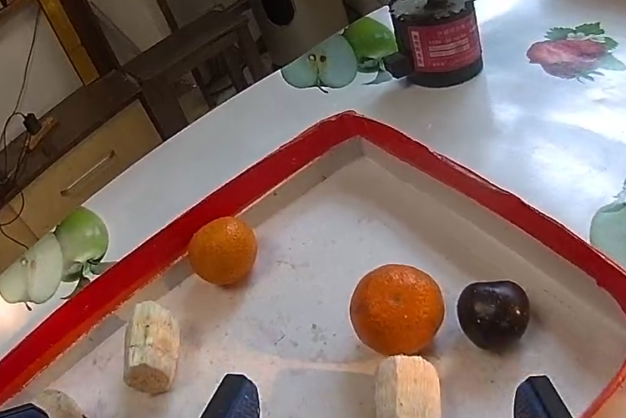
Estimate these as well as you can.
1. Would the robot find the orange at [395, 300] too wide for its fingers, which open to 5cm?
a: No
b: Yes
a
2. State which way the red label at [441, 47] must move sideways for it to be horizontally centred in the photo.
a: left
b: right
a
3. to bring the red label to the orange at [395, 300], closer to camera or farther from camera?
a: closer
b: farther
a
